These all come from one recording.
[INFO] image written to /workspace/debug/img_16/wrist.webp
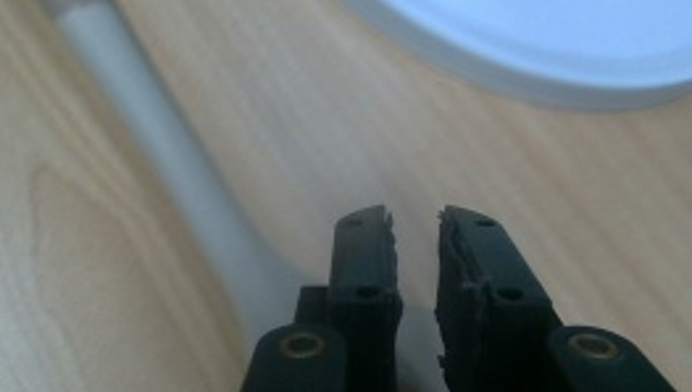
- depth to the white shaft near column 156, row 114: 15.0 cm
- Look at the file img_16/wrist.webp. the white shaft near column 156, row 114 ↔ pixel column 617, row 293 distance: 13.5 cm
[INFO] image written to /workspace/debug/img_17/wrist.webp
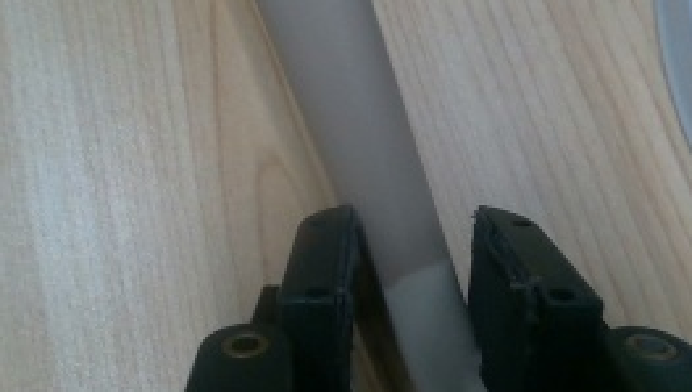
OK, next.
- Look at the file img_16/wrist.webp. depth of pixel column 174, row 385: 12.5 cm
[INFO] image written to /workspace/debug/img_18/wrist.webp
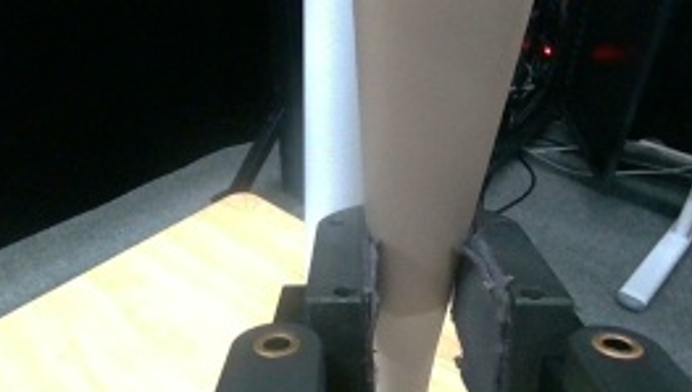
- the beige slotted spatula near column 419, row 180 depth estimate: 8.1 cm
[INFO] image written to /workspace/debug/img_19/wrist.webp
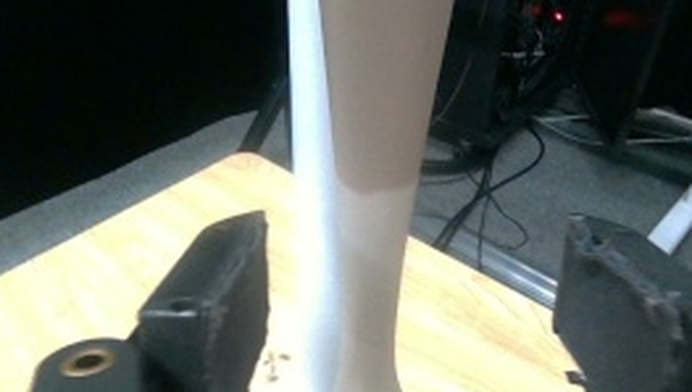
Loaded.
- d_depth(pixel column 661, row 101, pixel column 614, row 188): 31.5 cm
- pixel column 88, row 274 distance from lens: 51.1 cm
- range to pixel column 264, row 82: 181.3 cm
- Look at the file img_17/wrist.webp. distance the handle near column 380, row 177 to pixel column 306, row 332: 3.0 cm
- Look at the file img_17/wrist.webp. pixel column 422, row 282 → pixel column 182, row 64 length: 7.0 cm
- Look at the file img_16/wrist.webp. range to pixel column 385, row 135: 16.3 cm
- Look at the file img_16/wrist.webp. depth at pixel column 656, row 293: 16.2 cm
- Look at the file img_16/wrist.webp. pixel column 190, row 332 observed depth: 13.0 cm
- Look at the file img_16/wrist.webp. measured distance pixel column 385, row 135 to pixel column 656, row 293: 9.1 cm
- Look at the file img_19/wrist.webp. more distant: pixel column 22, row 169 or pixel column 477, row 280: pixel column 22, row 169
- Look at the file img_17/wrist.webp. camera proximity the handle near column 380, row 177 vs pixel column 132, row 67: the handle near column 380, row 177
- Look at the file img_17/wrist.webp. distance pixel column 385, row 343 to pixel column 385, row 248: 1.6 cm
